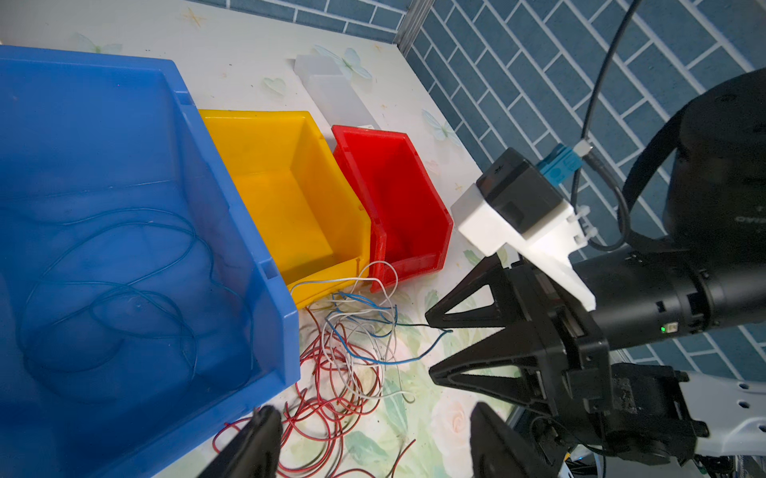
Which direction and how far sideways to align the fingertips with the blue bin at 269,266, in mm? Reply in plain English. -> Best guess: 66 mm left.
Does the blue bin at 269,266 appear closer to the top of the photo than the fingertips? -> Yes.
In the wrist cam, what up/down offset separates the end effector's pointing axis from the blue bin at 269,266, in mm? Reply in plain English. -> Shift 6 mm up to line up.
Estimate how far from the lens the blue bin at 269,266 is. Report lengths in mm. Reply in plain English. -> Its depth is about 169 mm.
